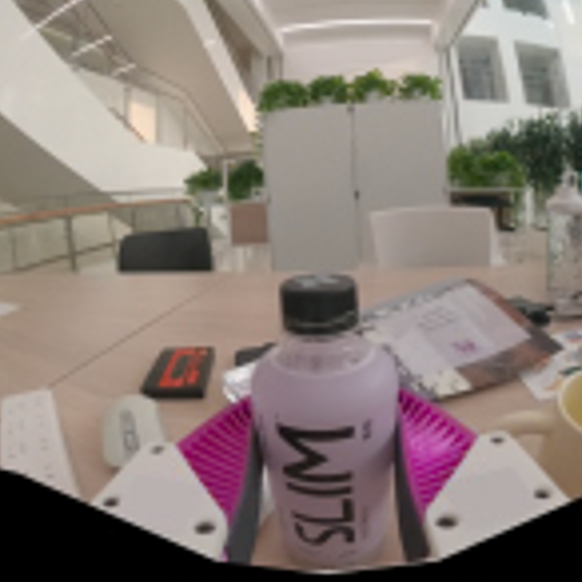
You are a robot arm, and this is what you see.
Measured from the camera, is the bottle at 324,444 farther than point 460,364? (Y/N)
N
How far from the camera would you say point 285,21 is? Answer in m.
Approximately 5.864m.
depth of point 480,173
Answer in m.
Somewhere near 2.621m.
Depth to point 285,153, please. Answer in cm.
Around 283.8cm.
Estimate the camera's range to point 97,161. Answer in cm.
Roughly 314.6cm from the viewpoint.
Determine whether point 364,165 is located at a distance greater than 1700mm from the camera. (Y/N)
Y
